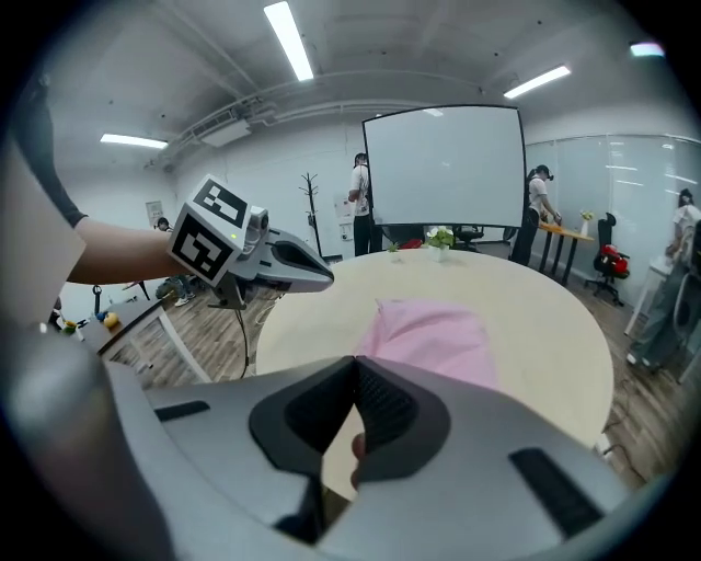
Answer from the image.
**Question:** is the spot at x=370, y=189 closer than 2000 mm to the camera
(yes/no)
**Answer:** yes

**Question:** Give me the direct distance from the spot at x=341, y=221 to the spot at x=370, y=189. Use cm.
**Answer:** about 177.9 cm

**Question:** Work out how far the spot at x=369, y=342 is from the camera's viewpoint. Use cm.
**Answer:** about 30.1 cm

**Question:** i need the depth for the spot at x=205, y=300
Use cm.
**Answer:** about 227.5 cm

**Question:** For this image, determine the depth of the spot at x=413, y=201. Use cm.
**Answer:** about 117.3 cm

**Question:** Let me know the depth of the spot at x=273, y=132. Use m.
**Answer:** about 2.439 m

